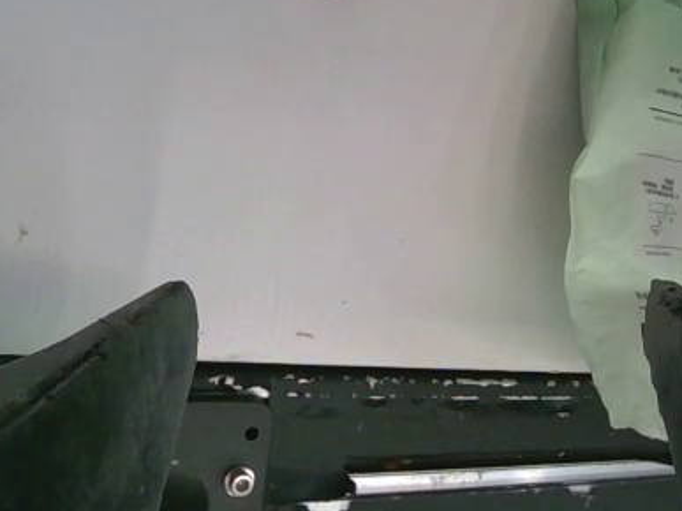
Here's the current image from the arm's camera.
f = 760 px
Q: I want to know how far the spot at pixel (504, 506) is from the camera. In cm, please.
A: It's about 42.2 centimeters away.
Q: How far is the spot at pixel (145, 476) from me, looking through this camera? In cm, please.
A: It's about 12.8 centimeters away.
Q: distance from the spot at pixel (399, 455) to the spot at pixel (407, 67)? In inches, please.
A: Roughly 7.8 inches.
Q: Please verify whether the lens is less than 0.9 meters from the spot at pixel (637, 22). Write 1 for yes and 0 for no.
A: 1
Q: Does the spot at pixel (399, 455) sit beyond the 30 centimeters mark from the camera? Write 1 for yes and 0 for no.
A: 1
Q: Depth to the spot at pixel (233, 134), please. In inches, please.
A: I'd estimate 13.7 inches.
